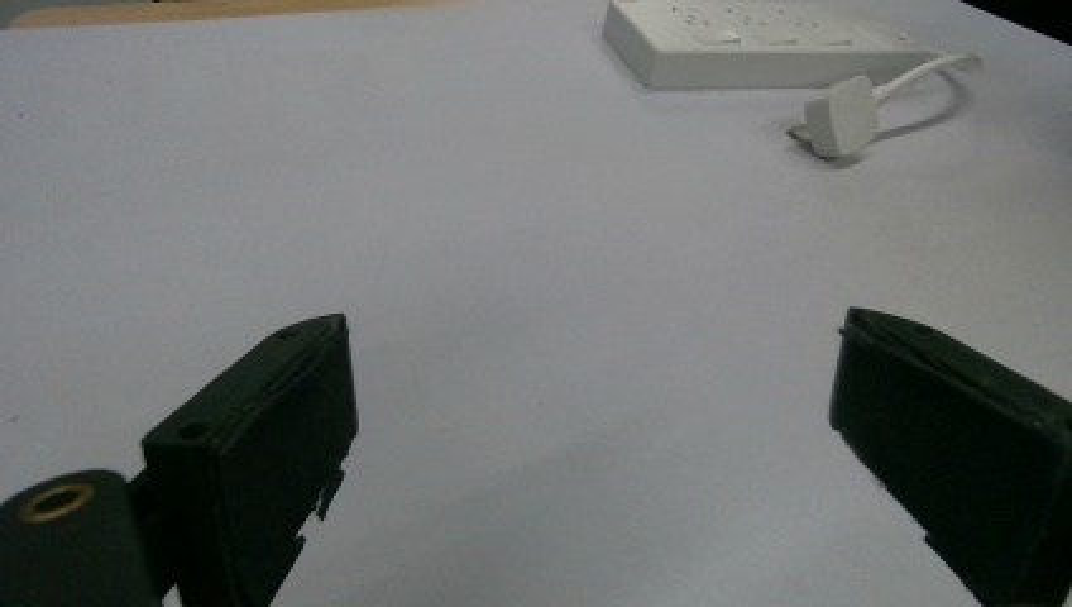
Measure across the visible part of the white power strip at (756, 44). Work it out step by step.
True size ≈ 22.5 cm
Edge pixels: (610, 44), (921, 44)
Apparent size = 921 − 610 = 311 px
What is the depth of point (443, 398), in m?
0.177
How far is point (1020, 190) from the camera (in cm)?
30.9
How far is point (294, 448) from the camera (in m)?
0.071
